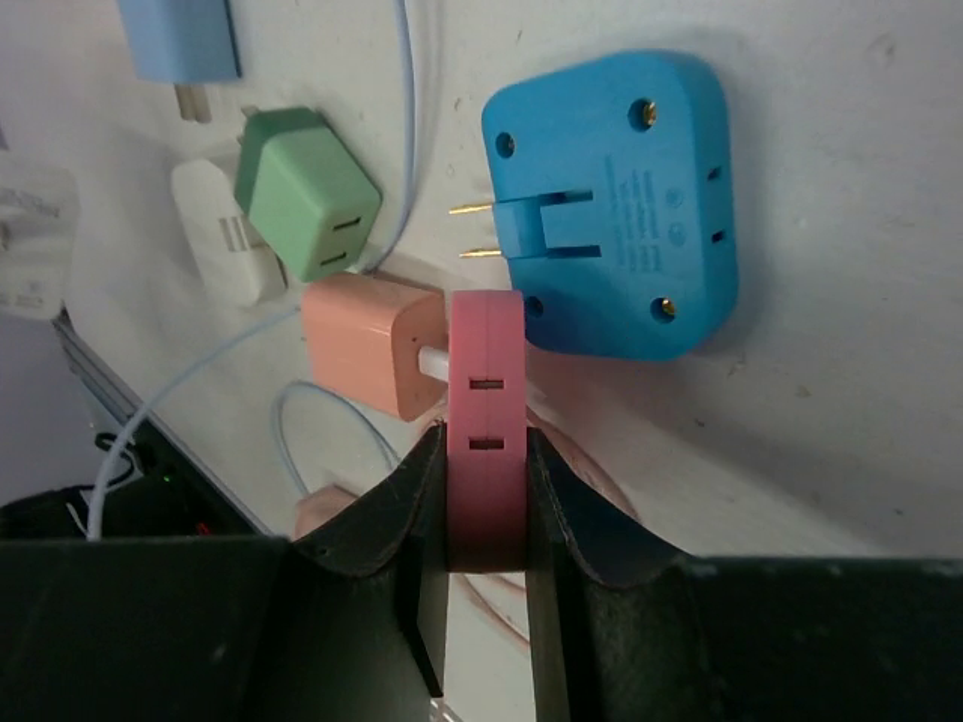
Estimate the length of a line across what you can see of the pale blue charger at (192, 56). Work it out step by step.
Real size ≈ 4.0 cm
Opposite edges: (135, 66), (236, 49)
Apparent size = √((236 − 135)² + (66 − 49)²) = 102 px
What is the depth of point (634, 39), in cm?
12.4
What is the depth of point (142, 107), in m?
0.298
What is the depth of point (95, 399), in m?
0.646
